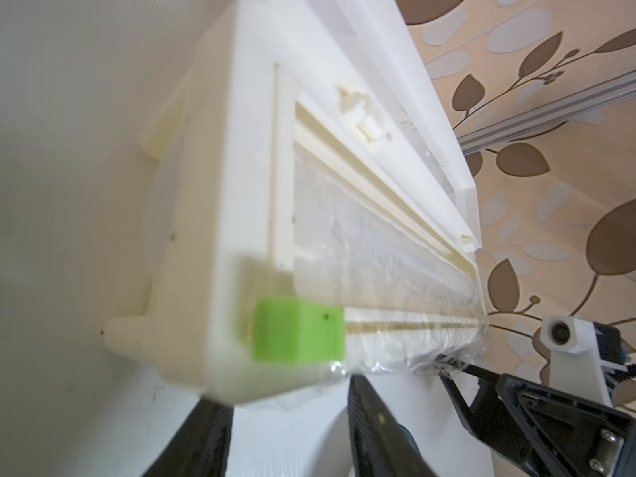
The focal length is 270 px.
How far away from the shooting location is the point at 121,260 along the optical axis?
96 mm

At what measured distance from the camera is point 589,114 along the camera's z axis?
23.10 inches

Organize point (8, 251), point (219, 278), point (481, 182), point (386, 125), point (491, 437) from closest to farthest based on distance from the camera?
point (219, 278) → point (8, 251) → point (386, 125) → point (491, 437) → point (481, 182)

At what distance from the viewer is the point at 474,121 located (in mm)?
618

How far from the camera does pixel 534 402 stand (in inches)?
9.40

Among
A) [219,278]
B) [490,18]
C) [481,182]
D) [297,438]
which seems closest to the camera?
[219,278]

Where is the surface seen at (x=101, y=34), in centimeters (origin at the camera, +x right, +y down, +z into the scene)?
(-9.1, -8.0, 10.3)

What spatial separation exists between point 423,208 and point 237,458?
0.158 meters

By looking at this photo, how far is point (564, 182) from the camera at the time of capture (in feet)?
1.968

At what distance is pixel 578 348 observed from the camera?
0.264 metres

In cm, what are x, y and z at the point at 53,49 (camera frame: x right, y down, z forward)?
(-9.8, -6.5, 8.8)

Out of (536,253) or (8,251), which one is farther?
(536,253)

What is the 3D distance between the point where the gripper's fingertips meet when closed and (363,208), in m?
0.070

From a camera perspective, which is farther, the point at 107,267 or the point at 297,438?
the point at 297,438

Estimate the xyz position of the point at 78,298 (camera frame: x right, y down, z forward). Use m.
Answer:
(-0.083, 0.019, 0.084)

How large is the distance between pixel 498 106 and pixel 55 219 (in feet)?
2.345

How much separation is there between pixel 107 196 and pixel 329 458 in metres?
0.194

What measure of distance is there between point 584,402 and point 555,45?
1.561 feet

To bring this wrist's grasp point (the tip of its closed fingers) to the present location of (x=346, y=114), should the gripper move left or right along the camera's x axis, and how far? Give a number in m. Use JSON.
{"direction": "right", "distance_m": 0.019}

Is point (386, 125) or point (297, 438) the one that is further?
point (297, 438)

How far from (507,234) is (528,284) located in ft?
0.347

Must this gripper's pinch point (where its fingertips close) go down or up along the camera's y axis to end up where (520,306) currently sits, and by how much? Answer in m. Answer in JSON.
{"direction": "down", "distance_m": 0.088}

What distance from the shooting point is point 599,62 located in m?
0.500

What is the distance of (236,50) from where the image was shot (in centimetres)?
5.9

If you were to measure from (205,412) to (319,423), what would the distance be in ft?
0.419

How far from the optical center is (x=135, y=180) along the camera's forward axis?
0.343ft

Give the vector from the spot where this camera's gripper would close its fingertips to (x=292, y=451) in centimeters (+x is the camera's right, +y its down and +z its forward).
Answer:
(-0.6, 6.4, 5.7)
